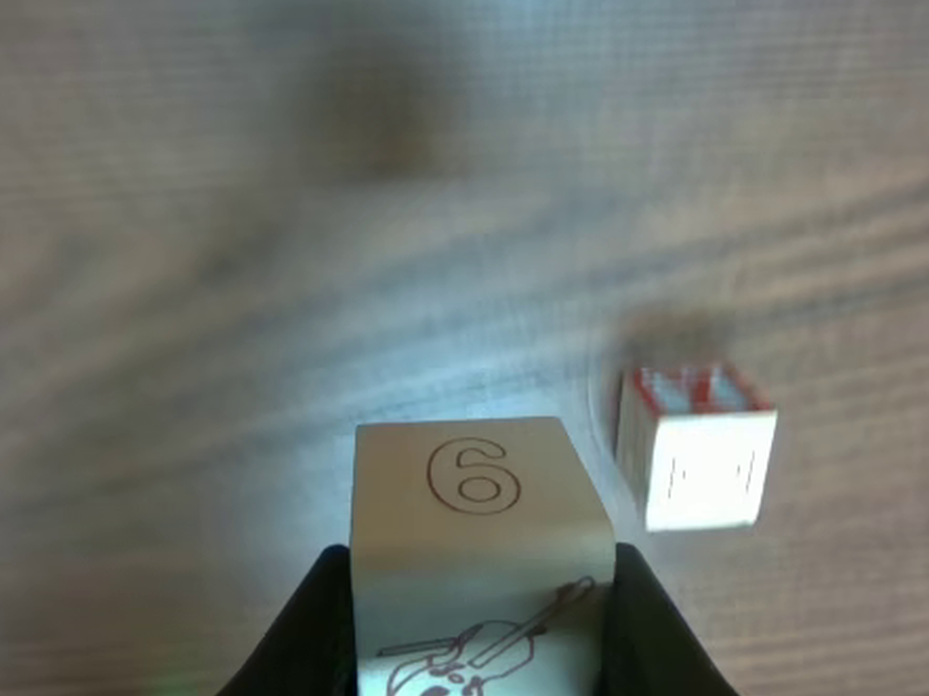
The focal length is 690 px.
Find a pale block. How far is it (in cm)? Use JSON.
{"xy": [482, 541], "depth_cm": 8.2}
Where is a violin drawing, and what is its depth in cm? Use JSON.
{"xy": [436, 682], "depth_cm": 8.5}
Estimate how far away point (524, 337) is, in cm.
17.9
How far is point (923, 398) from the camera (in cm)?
19.7
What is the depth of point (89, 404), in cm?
17.6
